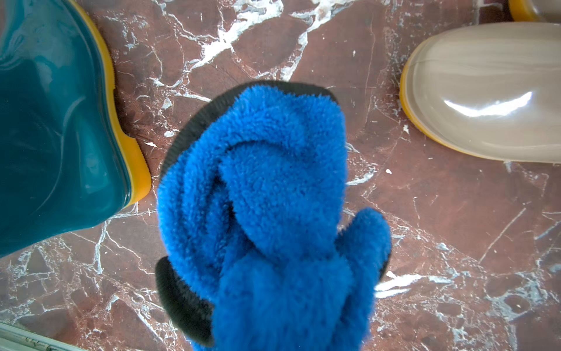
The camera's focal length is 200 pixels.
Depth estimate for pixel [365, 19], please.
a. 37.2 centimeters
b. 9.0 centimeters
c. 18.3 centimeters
c

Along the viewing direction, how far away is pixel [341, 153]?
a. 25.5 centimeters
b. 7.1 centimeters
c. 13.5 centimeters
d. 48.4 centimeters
b

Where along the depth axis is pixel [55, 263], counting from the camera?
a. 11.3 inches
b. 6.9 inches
a

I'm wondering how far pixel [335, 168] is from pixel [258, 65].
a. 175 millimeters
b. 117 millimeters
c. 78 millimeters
a

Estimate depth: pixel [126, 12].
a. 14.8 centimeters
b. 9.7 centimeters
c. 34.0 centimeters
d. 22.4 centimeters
d

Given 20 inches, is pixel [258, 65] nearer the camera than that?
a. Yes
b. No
a

